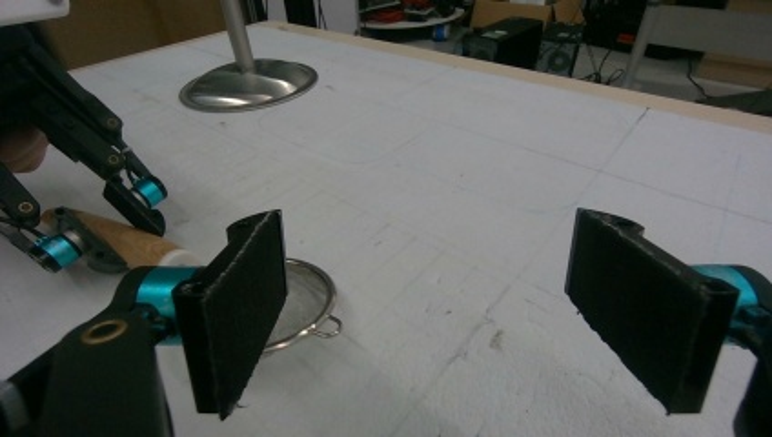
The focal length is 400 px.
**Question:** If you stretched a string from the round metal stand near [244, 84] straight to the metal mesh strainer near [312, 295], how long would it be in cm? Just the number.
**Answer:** 30.6

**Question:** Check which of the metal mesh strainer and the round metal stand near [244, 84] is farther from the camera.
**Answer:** round metal stand

